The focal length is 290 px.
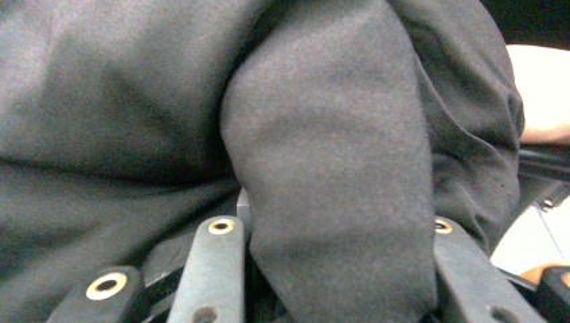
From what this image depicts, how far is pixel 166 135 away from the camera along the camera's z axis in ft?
0.288

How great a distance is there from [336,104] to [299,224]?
0.029m

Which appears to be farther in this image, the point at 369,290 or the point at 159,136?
the point at 159,136

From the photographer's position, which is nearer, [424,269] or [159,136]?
[424,269]

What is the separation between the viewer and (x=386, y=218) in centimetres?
6.3

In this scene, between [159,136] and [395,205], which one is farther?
[159,136]

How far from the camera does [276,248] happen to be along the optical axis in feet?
0.218

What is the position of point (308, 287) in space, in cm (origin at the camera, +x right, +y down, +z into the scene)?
(0.5, 2.8, 6.5)

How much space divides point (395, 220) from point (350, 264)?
0.014 metres

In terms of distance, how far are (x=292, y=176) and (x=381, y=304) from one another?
33 mm

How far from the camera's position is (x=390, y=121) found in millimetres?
66

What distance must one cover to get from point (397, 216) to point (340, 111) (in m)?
0.026

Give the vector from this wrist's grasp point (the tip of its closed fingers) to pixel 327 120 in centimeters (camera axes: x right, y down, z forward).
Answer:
(0.0, -1.7, -4.6)

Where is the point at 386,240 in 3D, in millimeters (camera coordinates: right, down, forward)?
(22, 17, 63)

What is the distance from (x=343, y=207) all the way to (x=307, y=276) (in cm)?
1.7

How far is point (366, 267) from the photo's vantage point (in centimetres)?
6.2

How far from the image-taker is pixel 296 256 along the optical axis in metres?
0.066

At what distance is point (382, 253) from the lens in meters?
0.062

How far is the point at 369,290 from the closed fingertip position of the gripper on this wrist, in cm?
5.6

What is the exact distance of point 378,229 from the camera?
0.207 ft

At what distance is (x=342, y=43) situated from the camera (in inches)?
2.70

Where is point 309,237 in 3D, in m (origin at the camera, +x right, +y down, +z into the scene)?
(0.005, 0.017, 0.065)
